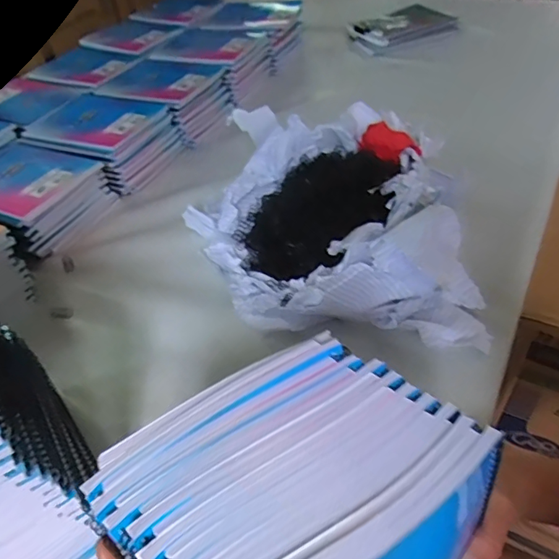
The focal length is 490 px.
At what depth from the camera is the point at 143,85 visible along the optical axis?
891 mm

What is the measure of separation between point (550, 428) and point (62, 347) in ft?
2.160

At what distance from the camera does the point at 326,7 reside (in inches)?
58.35

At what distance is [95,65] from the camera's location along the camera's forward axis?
995 mm

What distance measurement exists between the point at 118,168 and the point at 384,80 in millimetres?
657

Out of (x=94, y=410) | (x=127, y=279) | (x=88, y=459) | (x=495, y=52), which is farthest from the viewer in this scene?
(x=495, y=52)

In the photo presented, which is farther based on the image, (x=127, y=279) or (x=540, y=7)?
(x=540, y=7)

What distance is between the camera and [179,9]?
1307 millimetres

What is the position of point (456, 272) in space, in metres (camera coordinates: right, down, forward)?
(0.174, -0.007, 0.478)

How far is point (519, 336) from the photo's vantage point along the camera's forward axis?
0.595 m

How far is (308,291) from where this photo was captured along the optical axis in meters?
0.492

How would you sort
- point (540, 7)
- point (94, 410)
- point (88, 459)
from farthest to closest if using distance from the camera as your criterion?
point (540, 7) > point (94, 410) > point (88, 459)

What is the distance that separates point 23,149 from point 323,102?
639 mm

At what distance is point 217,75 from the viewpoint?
91.7 cm

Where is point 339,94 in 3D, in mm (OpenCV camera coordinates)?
(136, -418, 1104)

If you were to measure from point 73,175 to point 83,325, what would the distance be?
0.801ft

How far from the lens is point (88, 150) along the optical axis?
741mm

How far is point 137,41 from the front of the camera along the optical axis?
1.072 m

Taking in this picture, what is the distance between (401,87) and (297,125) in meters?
0.564

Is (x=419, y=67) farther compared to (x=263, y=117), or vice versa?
(x=419, y=67)

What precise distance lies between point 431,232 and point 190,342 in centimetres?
28.6

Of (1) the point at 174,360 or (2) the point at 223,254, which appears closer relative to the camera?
(1) the point at 174,360

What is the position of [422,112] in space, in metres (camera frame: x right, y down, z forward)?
(0.320, -0.376, 1.096)
